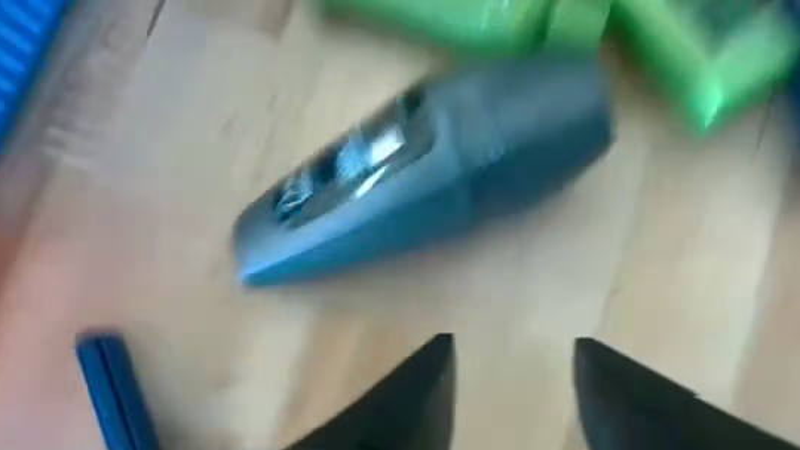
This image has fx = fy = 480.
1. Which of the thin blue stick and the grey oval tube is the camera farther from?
The thin blue stick.
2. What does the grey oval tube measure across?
Approximately 39 mm.
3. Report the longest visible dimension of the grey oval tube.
Approximately 108 mm.
